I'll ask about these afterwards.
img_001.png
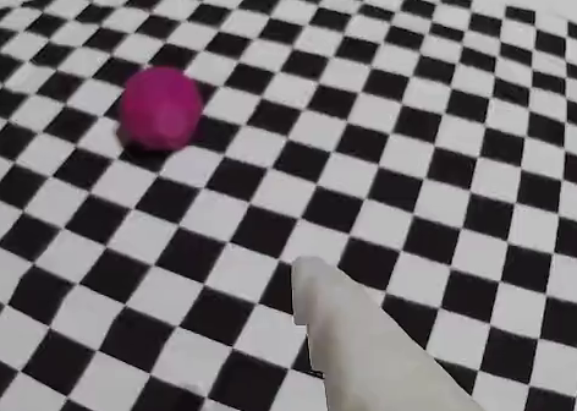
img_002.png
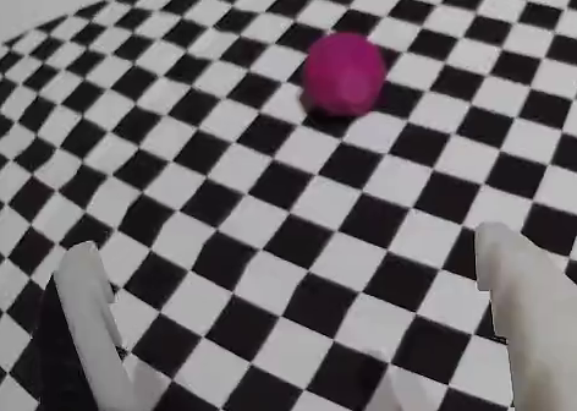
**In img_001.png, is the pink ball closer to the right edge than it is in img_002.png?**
no

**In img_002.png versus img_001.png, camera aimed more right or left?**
left

